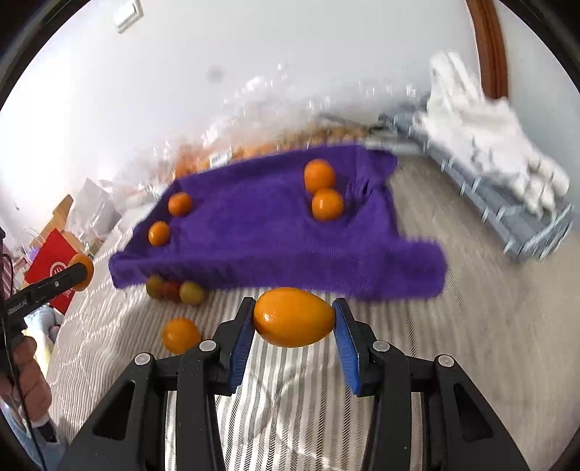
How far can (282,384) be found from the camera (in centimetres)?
13.6

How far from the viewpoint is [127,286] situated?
0.251 meters

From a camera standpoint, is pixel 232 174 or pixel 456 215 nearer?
pixel 456 215

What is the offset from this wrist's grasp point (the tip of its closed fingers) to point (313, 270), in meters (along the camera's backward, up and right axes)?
(-0.043, 0.018, 0.014)

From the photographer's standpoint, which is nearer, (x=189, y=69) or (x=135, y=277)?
(x=135, y=277)

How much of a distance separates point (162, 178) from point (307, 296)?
441mm

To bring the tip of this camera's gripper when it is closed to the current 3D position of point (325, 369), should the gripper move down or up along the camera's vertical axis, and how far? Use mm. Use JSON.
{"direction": "down", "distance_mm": 49}

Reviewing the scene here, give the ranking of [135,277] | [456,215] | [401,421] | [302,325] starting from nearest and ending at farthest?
[401,421]
[302,325]
[456,215]
[135,277]

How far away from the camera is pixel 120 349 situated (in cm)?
18.0

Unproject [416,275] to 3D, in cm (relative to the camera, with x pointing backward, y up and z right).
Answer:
(-15.1, -2.2, 9.3)

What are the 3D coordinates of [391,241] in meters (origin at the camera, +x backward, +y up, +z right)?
(-0.152, 0.004, 0.070)

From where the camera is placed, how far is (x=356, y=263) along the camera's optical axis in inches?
6.18

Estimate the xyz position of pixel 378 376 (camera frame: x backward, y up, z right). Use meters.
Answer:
(-0.064, -0.045, 0.029)

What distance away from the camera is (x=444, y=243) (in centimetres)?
18.0

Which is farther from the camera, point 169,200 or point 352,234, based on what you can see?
point 169,200

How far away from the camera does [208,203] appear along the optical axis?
33.1 centimetres

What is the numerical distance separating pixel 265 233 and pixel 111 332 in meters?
0.243

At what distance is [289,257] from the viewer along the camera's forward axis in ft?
0.561

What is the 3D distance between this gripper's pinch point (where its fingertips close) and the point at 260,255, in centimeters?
6.3

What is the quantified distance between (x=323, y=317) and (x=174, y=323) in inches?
5.16

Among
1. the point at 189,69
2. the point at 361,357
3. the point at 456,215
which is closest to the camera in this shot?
the point at 361,357

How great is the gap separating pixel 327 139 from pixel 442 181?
0.672 feet

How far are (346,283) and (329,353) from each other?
55 millimetres

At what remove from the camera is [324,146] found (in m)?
0.297

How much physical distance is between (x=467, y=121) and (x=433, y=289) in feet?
0.713

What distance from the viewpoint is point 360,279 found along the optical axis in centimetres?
16.1

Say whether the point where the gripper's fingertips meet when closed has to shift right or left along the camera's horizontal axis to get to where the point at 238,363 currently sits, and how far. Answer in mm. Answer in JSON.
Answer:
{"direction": "left", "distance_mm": 22}
